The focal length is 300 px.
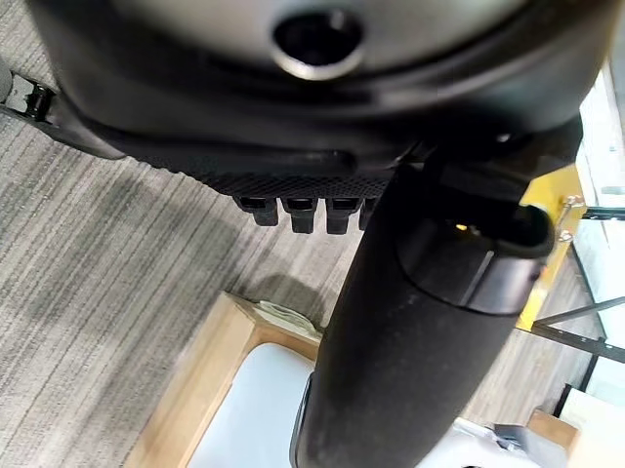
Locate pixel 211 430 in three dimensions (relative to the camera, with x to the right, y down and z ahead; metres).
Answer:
(-0.168, 0.269, 0.431)

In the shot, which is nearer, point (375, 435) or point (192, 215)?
point (375, 435)

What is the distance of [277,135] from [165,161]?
2.6cm

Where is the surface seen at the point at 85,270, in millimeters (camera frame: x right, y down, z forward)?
(-383, 40, 471)

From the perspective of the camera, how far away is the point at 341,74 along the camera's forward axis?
0.047 metres

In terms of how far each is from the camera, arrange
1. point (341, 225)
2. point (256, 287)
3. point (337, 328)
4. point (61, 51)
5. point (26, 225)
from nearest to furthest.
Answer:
point (61, 51), point (337, 328), point (341, 225), point (26, 225), point (256, 287)

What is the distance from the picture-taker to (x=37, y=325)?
0.453 m

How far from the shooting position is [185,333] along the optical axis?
1.786 feet

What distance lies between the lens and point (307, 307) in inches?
26.75

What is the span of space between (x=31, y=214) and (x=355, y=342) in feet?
1.883

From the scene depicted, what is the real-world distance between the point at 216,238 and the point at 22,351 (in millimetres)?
330

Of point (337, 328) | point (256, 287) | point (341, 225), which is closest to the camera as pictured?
point (337, 328)

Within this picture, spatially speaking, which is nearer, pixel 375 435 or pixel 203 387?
pixel 375 435

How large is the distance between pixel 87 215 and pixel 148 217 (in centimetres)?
8.3

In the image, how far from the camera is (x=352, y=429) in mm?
70

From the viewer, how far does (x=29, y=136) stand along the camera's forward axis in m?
0.412

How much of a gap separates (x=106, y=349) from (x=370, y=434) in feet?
1.917

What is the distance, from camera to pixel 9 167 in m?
0.406

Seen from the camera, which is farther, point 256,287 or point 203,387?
point 256,287

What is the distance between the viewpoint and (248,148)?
0.193ft

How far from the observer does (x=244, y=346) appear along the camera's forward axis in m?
0.458

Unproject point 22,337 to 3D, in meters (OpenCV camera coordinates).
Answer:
(-0.463, 0.141, 0.446)

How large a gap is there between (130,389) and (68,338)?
5.21 inches
